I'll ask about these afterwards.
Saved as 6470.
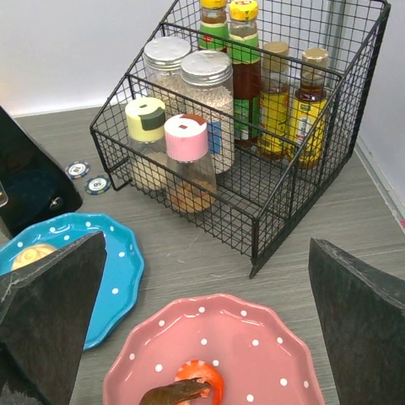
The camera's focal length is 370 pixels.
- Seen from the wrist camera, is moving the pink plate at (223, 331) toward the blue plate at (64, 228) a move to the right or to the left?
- Left
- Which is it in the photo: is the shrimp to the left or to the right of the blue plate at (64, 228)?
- Right
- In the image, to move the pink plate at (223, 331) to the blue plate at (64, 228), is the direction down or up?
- Up
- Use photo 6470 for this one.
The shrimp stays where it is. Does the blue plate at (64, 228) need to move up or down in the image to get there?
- Down
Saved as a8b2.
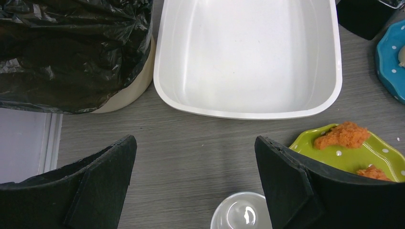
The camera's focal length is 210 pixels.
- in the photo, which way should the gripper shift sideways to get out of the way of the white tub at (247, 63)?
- Left
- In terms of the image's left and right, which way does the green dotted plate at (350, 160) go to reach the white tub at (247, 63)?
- Left
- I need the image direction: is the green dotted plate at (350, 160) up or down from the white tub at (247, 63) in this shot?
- Down
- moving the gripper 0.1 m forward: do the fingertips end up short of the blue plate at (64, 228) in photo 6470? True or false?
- True
